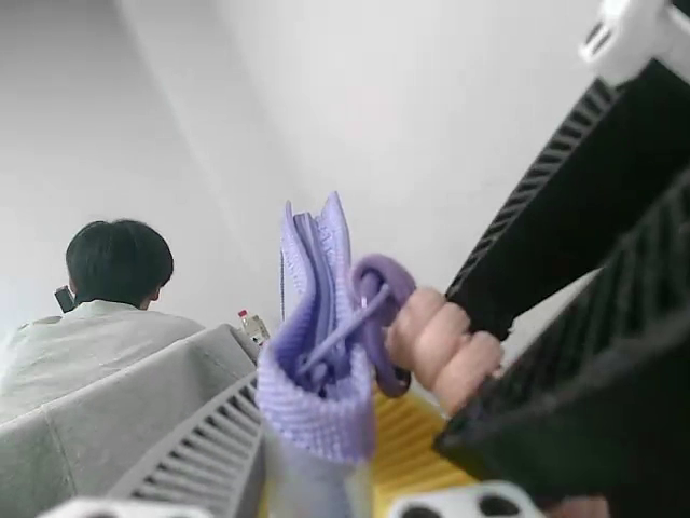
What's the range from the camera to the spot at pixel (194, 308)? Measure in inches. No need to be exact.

That's 75 inches.

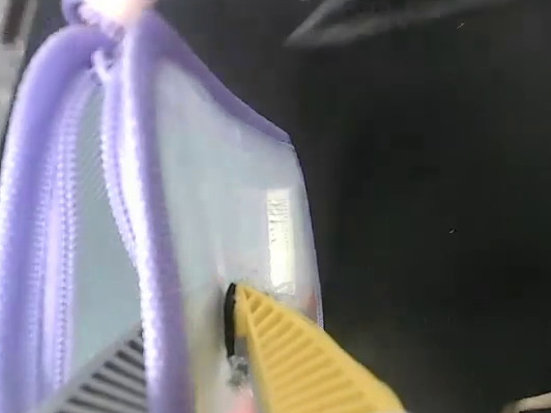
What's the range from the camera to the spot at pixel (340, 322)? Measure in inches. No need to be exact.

That's 12 inches.

